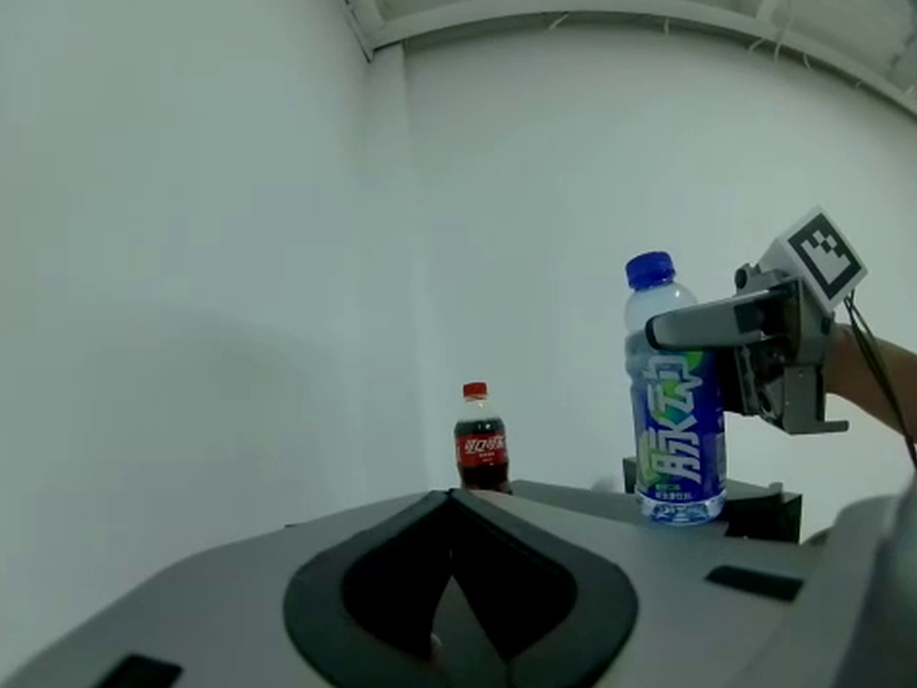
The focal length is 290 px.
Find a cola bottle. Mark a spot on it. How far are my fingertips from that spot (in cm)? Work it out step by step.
Where the fingertips would meet: at (458, 473), depth ≈ 11.0 cm
Cola bottle: at (481, 442), depth ≈ 31.0 cm
Forward = object depth - fingertip depth = 31.0 - 11.0 = 20.0 cm
Right of the fingertips ≈ 4.0 cm
Down from the fingertips ≈ 6.0 cm
Straight-line distance = sqrt(forward^2 + right^2 + down^2) = sqrt(20.0^2 + 4.0^2 + 6.0^2) = 21.3 cm
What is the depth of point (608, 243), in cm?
64.0
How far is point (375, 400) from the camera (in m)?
0.63
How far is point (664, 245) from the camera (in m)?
0.60
